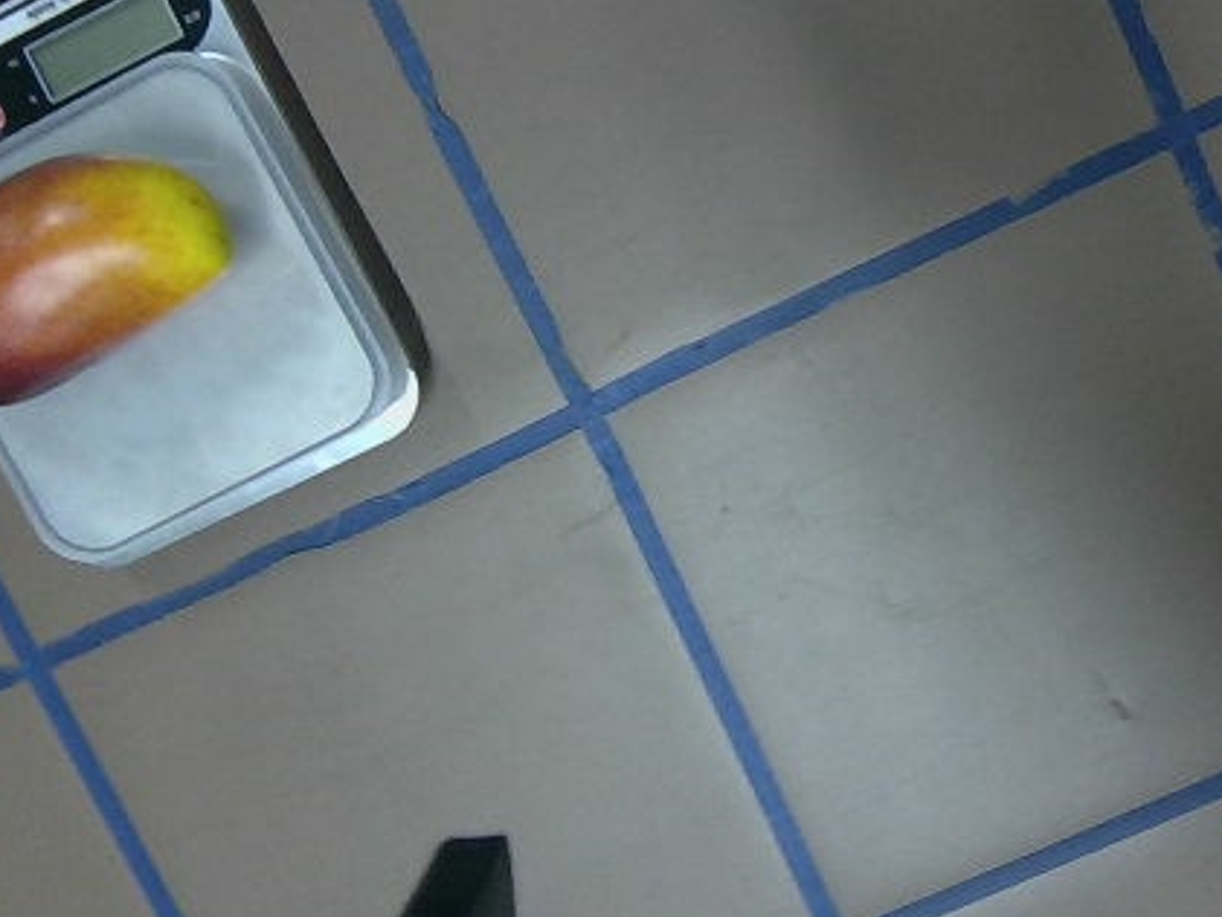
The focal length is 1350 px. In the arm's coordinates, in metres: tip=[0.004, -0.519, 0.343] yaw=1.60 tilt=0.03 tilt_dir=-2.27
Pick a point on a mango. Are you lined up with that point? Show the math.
Mango: at (88, 248)
Spot straight below the gripper: (867, 440)
Gap right in the picture: about -0.243 m
Gap up in the picture: about 0.078 m
Picture right, in the arm's axes = (cos(yaw), sin(yaw)) = (cos(1.60), sin(1.60)) = (-0.029, 1.000)
Picture up, in the arm's axes = (-sin(yaw), cos(yaw)) = (-1.000, -0.029)
Move = gap right * picture right + gap up * picture up = -0.243 * (-0.029, 1.000) + 0.078 * (-1.000, -0.029) = (-0.071, -0.245) m
New position = tip + move = (0.004, -0.519) + (-0.071, -0.245) = (-0.067, -0.764) m
Length of the move = sqrt((-0.071)^2 + (-0.245)^2) = 0.255 m
Lined up (within 0.02 m)? 0.255 >= 0.02, so no
